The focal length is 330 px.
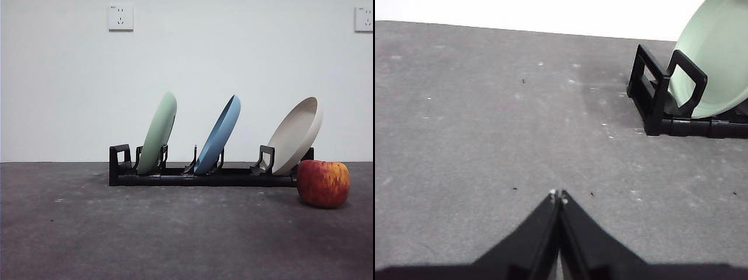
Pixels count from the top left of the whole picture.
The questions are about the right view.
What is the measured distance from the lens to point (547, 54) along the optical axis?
63.5 cm

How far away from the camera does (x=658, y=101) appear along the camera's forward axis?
15.98 inches

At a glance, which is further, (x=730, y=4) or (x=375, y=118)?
(x=730, y=4)

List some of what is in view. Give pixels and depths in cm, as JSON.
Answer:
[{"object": "rack", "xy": [662, 98], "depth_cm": 40.4}]

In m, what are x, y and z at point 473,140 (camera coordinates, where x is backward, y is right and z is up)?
(-0.372, -0.099, -0.001)

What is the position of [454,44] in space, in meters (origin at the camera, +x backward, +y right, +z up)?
(-0.630, -0.206, 0.184)

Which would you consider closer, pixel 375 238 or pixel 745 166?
pixel 375 238

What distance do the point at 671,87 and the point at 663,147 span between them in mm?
139

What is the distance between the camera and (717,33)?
18.23 inches

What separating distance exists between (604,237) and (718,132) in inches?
15.40

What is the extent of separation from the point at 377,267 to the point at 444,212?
6.2 centimetres

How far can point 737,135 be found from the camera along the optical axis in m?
0.436

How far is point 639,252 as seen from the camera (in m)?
0.270

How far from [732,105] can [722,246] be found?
168mm

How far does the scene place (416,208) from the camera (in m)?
0.280

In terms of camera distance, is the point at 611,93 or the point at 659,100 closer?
the point at 659,100

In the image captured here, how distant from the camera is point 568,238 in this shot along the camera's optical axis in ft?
0.313

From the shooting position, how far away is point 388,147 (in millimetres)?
345
